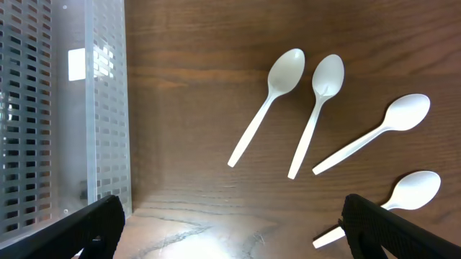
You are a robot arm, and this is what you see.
In the wrist camera frame, the gripper points at the white spoon seen at (285, 73) by going up.
In the left-right direction, the white spoon seen at (285, 73) is displaced from the claw by 7.0 centimetres right.
Moving straight along its axis, the tool tip reaches the level of the white spoon seen at (285, 73) after 22.2 centimetres.
